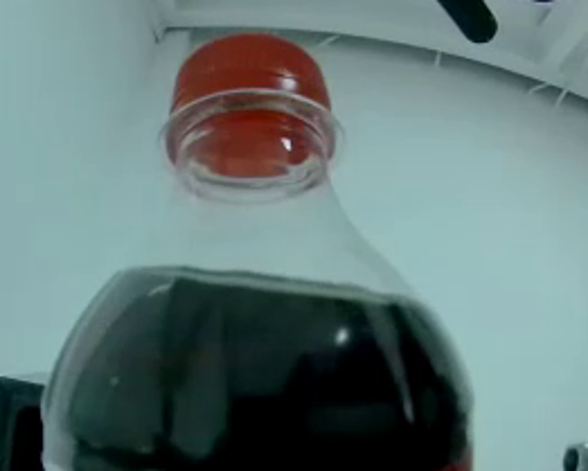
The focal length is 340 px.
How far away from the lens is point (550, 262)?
4.338 ft

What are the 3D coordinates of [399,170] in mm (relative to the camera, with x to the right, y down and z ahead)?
(438, -275, 1413)

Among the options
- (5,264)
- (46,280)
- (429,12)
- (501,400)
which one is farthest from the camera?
(429,12)

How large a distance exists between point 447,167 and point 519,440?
1140 mm

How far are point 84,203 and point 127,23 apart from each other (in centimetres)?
79.3

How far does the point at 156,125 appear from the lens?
4.481 feet

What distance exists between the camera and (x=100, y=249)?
1.147 meters

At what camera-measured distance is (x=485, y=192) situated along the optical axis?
1.413m

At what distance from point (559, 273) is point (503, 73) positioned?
43.36 inches

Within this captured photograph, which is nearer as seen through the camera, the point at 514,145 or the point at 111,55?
the point at 111,55

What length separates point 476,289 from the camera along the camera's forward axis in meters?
1.255

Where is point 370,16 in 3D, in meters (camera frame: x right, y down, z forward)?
(0.372, -1.033, 1.511)

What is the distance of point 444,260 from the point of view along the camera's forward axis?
1.287 m

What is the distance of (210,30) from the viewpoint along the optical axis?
1.640 meters

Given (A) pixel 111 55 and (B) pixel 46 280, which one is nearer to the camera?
(B) pixel 46 280

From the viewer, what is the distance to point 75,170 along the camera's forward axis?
3.381 ft

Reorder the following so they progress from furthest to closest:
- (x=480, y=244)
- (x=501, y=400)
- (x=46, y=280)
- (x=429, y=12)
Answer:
(x=429, y=12)
(x=480, y=244)
(x=501, y=400)
(x=46, y=280)

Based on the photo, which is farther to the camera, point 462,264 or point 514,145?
point 514,145

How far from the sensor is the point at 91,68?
105.3 centimetres

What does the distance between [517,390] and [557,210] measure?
84.6cm

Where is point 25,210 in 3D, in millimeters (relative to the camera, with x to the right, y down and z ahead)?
(-758, -98, 807)

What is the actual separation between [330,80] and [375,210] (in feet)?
2.237

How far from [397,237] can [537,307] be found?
0.664m
